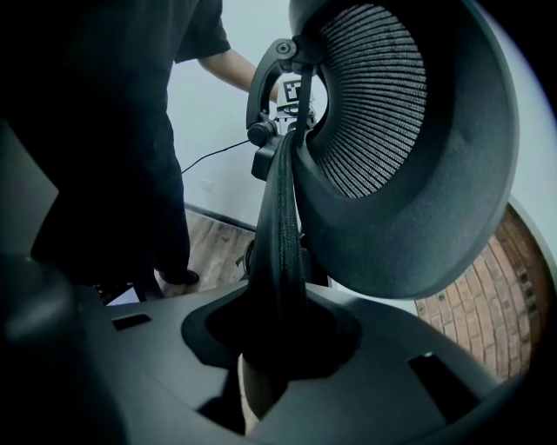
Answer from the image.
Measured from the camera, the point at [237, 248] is 113 cm away.
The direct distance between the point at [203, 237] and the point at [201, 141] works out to 77 cm.
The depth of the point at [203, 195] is 103 cm.
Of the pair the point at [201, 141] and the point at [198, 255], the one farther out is the point at [198, 255].
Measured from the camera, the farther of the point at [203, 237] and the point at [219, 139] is the point at [203, 237].
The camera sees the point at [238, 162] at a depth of 81 cm.
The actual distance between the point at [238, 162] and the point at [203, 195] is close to 47 cm.
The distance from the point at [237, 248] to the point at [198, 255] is 33 cm.
